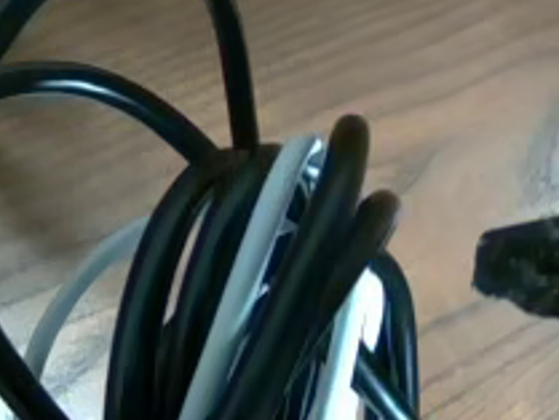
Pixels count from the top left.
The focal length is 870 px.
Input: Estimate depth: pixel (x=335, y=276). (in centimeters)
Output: The camera is 9.3 centimeters from pixel (x=335, y=276).
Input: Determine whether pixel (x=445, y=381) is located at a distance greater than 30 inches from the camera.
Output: No.
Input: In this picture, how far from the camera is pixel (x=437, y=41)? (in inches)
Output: 12.1 inches or so.
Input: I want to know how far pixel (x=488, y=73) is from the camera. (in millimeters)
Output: About 323 millimeters.
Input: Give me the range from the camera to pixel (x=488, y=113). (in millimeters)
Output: I'd say 325 millimeters.
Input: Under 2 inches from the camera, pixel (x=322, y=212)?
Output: No.
